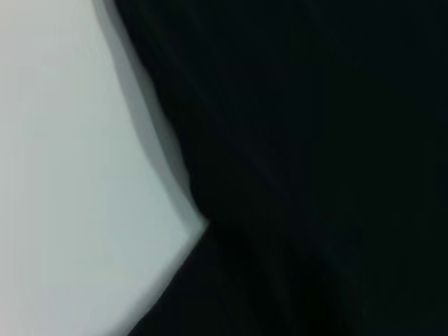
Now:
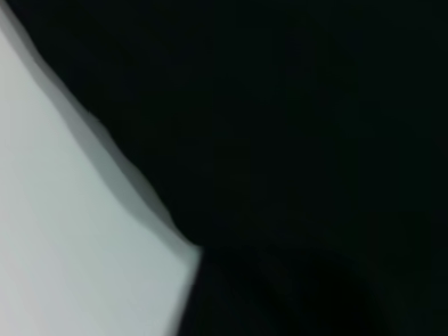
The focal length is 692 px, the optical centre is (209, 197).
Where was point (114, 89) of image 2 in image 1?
[169, 58]
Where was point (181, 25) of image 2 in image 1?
[241, 33]
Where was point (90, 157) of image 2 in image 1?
[131, 105]
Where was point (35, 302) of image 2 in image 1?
[46, 205]
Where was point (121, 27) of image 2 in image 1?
[189, 13]
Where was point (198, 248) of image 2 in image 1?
[205, 220]
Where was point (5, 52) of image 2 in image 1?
out of view
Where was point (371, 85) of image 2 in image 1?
[388, 147]
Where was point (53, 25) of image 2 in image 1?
out of view
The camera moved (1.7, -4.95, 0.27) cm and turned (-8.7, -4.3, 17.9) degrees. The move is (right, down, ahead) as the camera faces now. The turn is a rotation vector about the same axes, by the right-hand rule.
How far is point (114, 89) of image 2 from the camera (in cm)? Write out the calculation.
In image 1: (169, 58)
Lens distortion: small
Corrected for the turn = (169, 58) rotated by (8.7, 4.3, -17.9) degrees = (161, -41)
Disparity in y = -41 - 89 = -130 px
Pixels from centre = -41 - 197 = -238 px
Depth = (focal length · move down - pixels from centre · move ahead) / disparity = (692 · (-4.95) - (-238) · 0.27) / (-130) = (-3425.4 - (-64.26)) / (-130) = -3361.14 / (-130) = 25.9 cm
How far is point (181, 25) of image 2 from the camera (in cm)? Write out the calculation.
In image 1: (241, 33)
Lens distortion: small
Corrected for the turn = (241, 33) rotated by (8.7, 4.3, -17.9) degrees = (224, -93)
Disparity in y = -93 - 25 = -118 px
Pixels from centre = -93 - 197 = -290 px
Depth = (focal length · move down - pixels from centre · move ahead) / disparity = (692 · (-4.95) - (-290) · 0.27) / (-118) = (-3425.4 - (-78.3)) / (-118) = -3347.1 / (-118) = 28.4 cm
